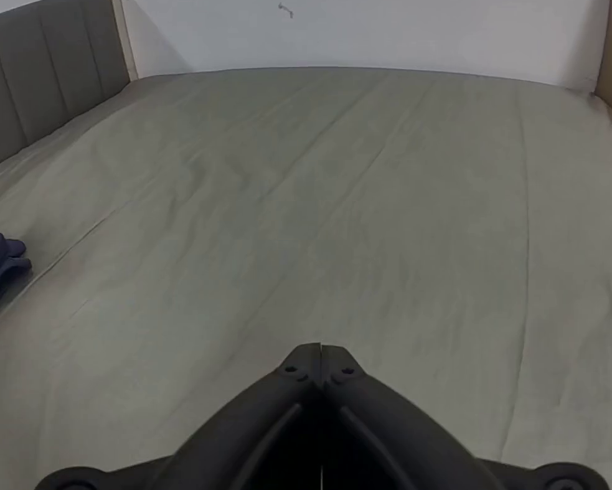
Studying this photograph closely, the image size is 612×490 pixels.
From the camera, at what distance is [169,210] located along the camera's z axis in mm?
430

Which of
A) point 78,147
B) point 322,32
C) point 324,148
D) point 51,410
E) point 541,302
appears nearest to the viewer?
point 51,410

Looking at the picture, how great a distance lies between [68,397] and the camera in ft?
0.80

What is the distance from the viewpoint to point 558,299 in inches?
10.92

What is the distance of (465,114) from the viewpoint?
0.60 meters

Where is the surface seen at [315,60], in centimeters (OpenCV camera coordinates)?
(2.5, -52.8, 92.6)

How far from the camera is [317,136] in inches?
21.70

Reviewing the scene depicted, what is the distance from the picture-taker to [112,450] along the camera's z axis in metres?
0.21

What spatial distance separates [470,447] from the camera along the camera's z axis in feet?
0.66

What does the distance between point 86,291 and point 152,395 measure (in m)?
0.16

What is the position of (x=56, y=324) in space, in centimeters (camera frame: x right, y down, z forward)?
(-25.0, 8.8, 29.9)

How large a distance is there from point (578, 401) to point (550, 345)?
0.06m

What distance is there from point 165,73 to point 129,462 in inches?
46.69

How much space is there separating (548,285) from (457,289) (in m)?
0.10

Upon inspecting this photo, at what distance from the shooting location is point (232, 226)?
396mm

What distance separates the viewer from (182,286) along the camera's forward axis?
334mm

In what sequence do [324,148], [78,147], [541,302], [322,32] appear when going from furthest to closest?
[322,32]
[78,147]
[324,148]
[541,302]

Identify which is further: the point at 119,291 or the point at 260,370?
the point at 119,291

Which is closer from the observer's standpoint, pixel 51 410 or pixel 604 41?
pixel 51 410

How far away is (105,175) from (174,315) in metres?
0.35

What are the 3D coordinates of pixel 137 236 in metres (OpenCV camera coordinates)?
(-0.201, -0.006, 0.393)

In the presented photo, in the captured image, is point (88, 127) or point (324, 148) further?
point (88, 127)

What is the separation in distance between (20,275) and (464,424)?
1.607ft
